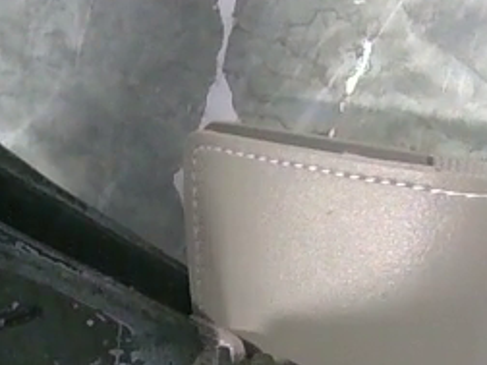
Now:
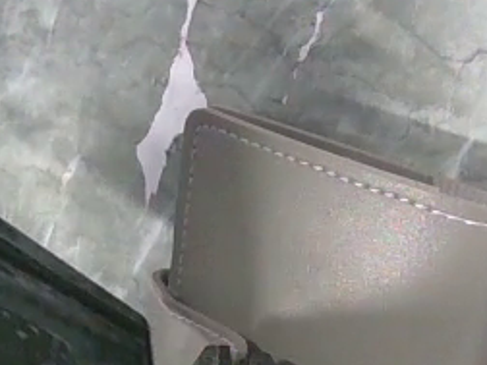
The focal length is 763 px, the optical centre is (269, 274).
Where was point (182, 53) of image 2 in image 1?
[219, 80]
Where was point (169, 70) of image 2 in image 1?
[205, 98]
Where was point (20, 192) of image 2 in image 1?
hidden
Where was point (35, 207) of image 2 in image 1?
hidden
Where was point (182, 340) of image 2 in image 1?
out of view
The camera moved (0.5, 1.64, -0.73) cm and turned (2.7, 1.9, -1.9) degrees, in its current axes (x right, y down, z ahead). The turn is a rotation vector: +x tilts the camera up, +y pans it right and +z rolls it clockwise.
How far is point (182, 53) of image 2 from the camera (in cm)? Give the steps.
Same point in image 1: (219, 80)
Lens distortion: small
Without the rotation = (219, 80) rotated by (-2.7, -1.9, 1.9) degrees = (200, 115)
Shift in y = 115 − 53 = 62 px
Pixels from centre = 115 − 274 = -159 px
Depth = (focal length × move down − pixels from centre × move ahead) / shift = (763 × 1.64 − (-159) × (-0.73)) / 62 = (1251.32 − 116.07) / 62 = 1135.25 / 62 = 18.3 cm
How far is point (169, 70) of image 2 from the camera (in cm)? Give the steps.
Same point in image 1: (205, 98)
Lens distortion: small
Without the rotation = (205, 98) rotated by (-2.7, -1.9, 1.9) degrees = (185, 133)
Shift in y = 133 − 70 = 63 px
Pixels from centre = 133 − 274 = -141 px
Depth = (focal length × move down − pixels from centre × move ahead) / shift = (763 × 1.64 − (-141) × (-0.73)) / 63 = (1251.32 − 102.93) / 63 = 1148.39 / 63 = 18.2 cm
